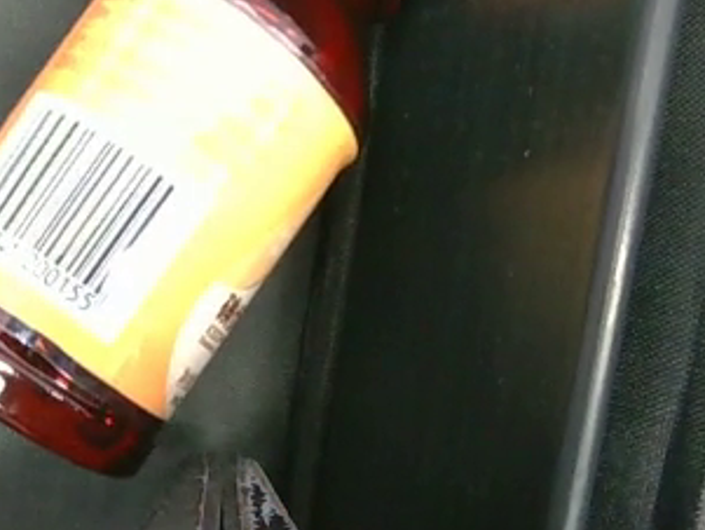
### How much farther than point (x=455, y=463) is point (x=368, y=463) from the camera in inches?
About 0.9 inches

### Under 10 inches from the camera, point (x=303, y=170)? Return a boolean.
True

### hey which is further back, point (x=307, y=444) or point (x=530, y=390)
Point (x=307, y=444)

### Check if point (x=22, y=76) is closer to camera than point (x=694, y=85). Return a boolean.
False

